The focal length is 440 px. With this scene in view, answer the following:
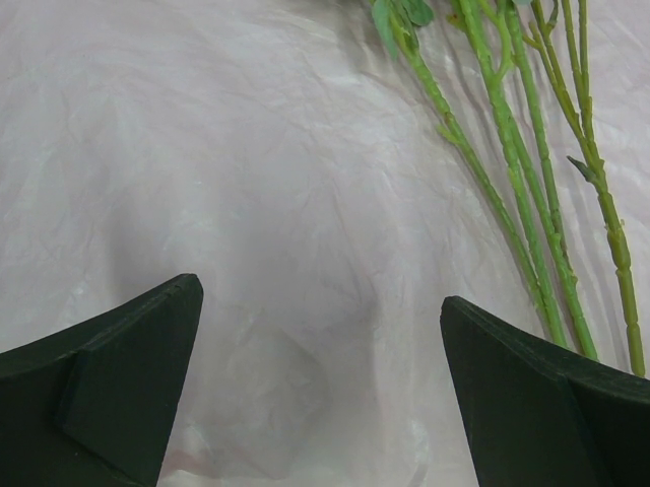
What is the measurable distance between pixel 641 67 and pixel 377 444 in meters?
0.263

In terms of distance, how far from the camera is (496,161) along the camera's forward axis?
22.8 cm

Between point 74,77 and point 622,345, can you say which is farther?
point 622,345

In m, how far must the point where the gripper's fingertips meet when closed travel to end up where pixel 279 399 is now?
0.050

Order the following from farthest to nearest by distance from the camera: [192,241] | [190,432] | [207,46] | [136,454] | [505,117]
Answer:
[505,117], [207,46], [192,241], [190,432], [136,454]

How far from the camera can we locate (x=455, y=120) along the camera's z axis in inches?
8.61

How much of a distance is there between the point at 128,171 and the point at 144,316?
94 mm

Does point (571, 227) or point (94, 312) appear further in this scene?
point (571, 227)

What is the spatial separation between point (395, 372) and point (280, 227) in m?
0.081

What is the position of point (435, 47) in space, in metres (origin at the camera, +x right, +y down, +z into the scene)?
(0.058, -0.104, 0.232)

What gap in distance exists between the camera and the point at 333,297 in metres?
0.189

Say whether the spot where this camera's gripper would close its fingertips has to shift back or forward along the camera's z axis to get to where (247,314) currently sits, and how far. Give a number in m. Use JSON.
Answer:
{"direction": "forward", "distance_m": 0.029}

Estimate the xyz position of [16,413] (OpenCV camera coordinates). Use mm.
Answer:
(-46, 25, 63)

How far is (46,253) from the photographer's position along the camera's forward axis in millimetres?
170

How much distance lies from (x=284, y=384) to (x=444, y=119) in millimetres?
147

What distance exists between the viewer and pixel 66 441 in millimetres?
75

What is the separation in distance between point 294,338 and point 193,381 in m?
0.043

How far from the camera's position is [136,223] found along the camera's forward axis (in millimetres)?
178

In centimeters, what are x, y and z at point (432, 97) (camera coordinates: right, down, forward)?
(5.3, -7.2, 21.7)

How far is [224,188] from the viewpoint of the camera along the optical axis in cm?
18.9

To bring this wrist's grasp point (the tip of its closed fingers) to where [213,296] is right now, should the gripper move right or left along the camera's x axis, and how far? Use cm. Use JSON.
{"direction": "left", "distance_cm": 4.1}

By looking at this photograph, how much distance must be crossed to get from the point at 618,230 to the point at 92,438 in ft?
0.819

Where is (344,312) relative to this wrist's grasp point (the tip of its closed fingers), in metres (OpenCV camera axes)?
(0.012, 0.010, 0.040)

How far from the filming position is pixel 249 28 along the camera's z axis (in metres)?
0.210

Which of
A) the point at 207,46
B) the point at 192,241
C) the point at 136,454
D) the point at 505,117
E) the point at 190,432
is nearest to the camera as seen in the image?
the point at 136,454

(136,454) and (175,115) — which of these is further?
(175,115)

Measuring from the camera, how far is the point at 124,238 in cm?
17.6
